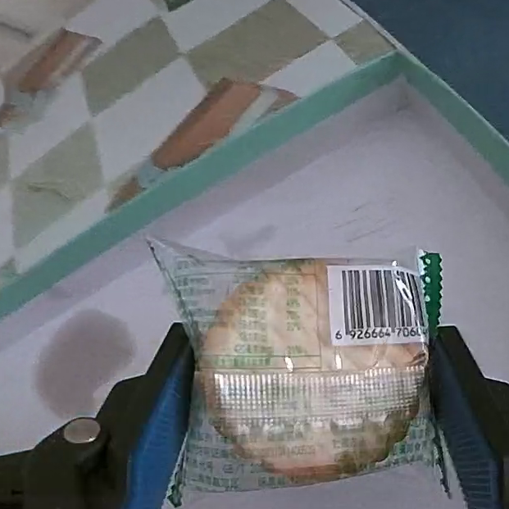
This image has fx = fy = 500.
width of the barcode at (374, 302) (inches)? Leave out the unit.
0.8
